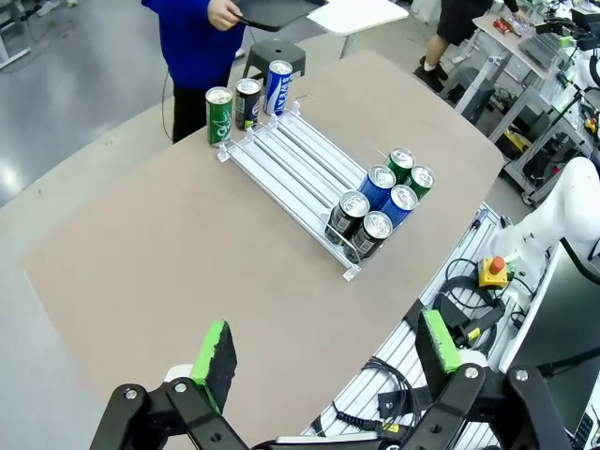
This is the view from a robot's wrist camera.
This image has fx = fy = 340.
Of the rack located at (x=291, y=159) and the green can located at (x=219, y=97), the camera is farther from the rack.
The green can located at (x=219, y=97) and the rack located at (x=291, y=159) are 8.2 inches apart.
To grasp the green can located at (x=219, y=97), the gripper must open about 2.0 inches.
